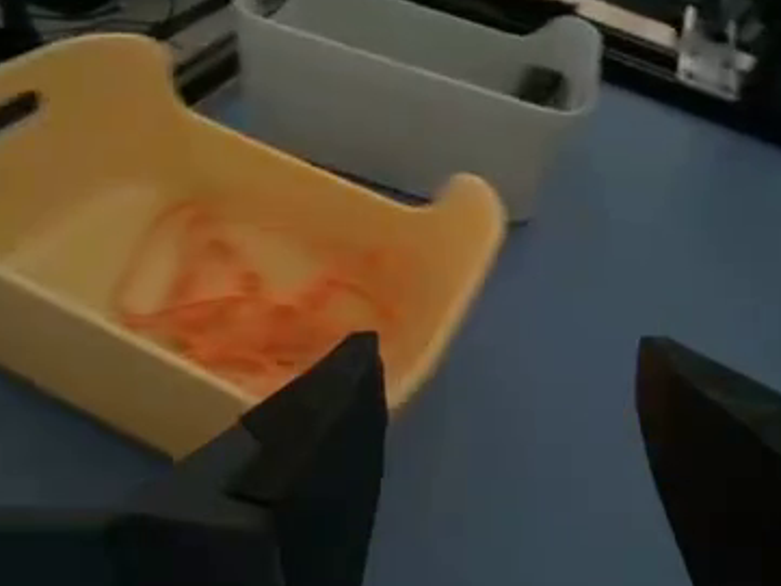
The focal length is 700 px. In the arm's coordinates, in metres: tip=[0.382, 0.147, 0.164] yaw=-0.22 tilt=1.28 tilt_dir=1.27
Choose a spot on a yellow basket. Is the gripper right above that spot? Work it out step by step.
Yellow basket: at (9, 219)
Where the gripper would land: below the picture
Error right in the picture ~ -0.174 m
Error up in the picture ~ 0.167 m
Picture right, in the arm's axes = (cos(yaw), sin(yaw)) = (cos(-0.22), sin(-0.22)) = (0.976, -0.218)
Picture up, in the arm's axes = (-sin(yaw), cos(yaw)) = (0.218, 0.976)
Move = error right * picture right + error up * picture up = -0.174 * (0.976, -0.218) + 0.167 * (0.218, 0.976) = (-0.133, 0.201) m
New position = tip + move = (0.382, 0.147) + (-0.133, 0.201) = (0.249, 0.348) m
Length of the move = sqrt((-0.133)**2 + 0.201**2) = 0.241 m
Lined up (within 0.02 m)? 0.241 >= 0.02, so no
